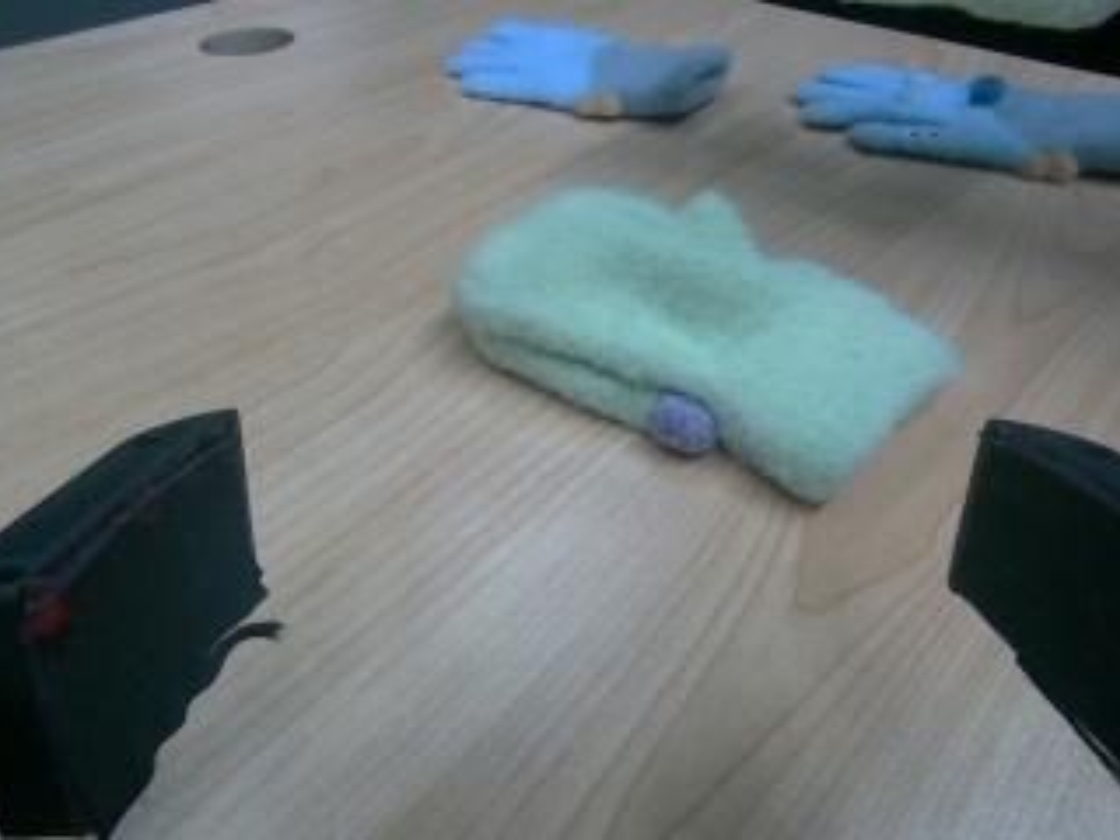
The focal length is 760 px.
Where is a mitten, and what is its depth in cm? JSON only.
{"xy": [708, 341], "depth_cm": 17.6}
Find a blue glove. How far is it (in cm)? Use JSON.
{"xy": [988, 124], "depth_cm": 29.3}
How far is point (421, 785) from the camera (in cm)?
12.1
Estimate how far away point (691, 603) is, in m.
0.146
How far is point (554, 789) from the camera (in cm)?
12.1
